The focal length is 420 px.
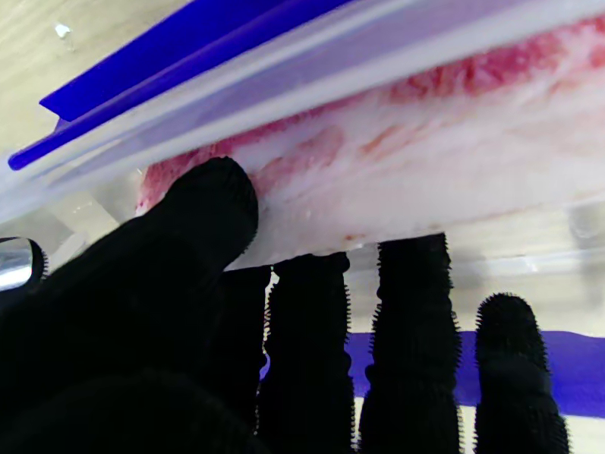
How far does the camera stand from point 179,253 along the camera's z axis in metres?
0.070

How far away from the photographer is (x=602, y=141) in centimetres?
7.9

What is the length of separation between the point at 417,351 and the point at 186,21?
0.115 m

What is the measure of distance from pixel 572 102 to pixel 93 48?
0.139m

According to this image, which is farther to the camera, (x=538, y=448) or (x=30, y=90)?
(x=30, y=90)

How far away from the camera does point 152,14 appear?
0.124 m

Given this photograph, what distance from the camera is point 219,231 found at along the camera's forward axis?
0.080 metres

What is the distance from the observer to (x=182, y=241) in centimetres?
7.1

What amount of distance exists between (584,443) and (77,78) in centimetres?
32.5

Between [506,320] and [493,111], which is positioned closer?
[493,111]

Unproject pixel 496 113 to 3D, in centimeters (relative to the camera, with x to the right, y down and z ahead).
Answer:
(3.7, -2.2, 8.3)

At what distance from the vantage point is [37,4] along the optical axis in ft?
0.425

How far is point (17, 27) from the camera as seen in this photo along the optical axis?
13.8cm

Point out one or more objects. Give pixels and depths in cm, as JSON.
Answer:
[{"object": "pink-and-white bacon slices", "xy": [456, 131], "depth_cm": 8.6}]

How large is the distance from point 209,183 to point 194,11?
61mm

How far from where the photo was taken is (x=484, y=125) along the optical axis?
8.4 cm

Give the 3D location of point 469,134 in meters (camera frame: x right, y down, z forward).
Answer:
(0.033, -0.018, 0.085)
